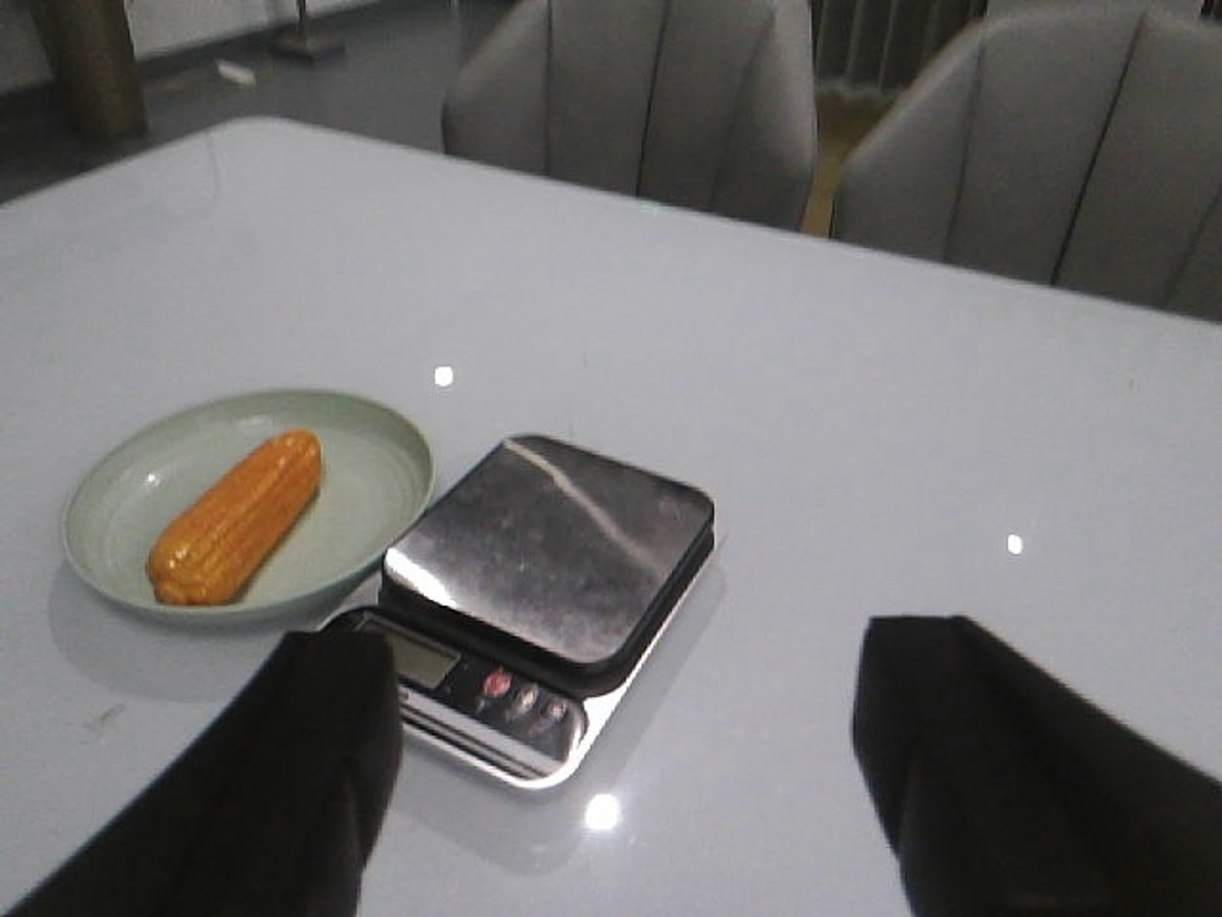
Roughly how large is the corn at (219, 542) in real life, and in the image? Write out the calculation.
Physical span ≈ 12.4 cm
Edges: (162, 600), (318, 444)
Apparent span = sqrt((318 - 162)^2 + (600 - 444)^2) = 221 px
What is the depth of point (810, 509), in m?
0.567
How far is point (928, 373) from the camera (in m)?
0.702
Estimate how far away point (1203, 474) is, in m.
0.607
